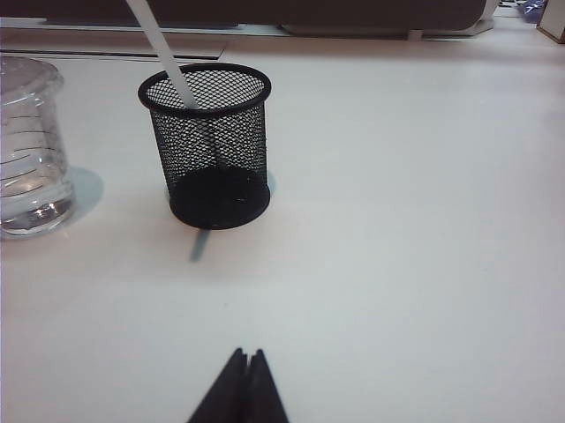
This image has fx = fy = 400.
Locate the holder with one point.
[211, 145]

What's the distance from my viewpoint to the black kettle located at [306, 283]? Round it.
Can't see any black kettle.

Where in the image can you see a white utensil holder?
Can't see any white utensil holder.

